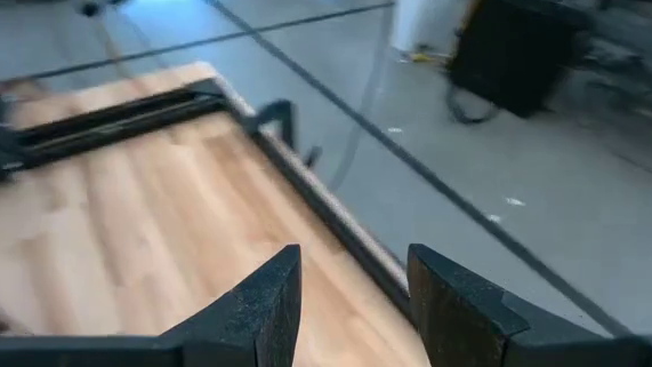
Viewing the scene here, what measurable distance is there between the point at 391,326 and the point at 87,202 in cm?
42.0

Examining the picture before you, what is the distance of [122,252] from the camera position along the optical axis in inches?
17.31

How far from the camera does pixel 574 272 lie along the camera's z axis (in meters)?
1.506

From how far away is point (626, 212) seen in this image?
177.8 centimetres

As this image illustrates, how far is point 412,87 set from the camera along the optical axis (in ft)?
8.079

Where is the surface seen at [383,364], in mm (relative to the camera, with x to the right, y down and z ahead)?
(58, 182, 370)

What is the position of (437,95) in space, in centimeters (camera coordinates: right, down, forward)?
(72.1, -56.6, 241.2)

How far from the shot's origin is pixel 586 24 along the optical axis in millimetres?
1904

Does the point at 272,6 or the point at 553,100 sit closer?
the point at 553,100

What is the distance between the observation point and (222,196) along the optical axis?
20.32 inches

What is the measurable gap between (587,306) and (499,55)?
1424 mm

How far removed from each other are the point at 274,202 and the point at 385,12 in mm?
3314

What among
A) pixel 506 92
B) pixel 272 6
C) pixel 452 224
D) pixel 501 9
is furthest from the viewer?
pixel 272 6

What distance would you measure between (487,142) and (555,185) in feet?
1.359

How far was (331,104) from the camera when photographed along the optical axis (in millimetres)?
2247

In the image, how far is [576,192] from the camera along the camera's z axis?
6.068ft

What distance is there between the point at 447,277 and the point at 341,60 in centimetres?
273.9

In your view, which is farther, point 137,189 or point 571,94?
point 571,94

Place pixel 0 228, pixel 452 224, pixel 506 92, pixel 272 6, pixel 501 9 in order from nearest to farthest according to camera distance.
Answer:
pixel 0 228, pixel 452 224, pixel 501 9, pixel 506 92, pixel 272 6

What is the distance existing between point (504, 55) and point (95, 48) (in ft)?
8.409

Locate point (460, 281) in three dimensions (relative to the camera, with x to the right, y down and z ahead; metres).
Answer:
(0.029, 0.021, 0.080)

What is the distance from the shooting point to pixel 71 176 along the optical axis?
0.522m
